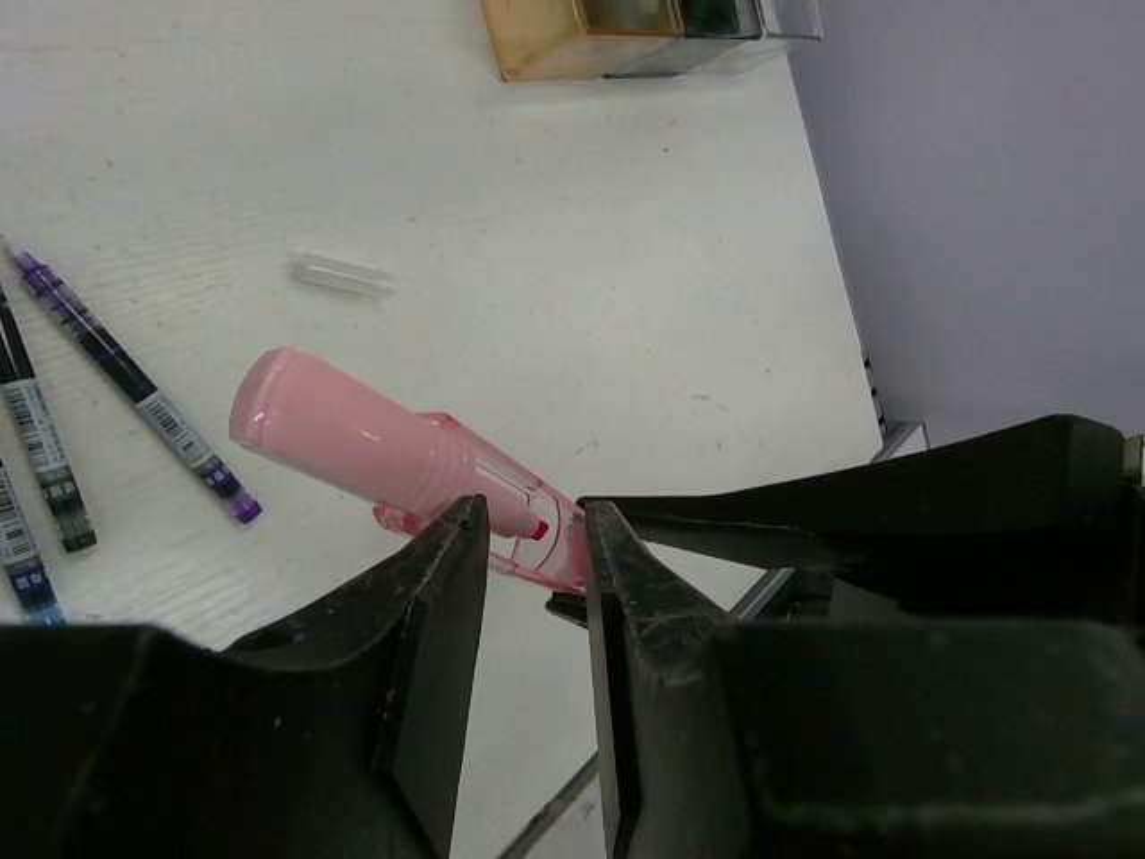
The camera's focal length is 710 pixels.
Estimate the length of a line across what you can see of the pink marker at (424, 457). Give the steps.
Physical size ~ 2.6 cm
Endpoints: (393, 531), (443, 416)
Size in pixels = sqrt((443 - 393)**2 + (531 - 416)**2) = 125 px
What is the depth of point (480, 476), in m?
0.153
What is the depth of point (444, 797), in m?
0.101
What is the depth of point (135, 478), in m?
0.247
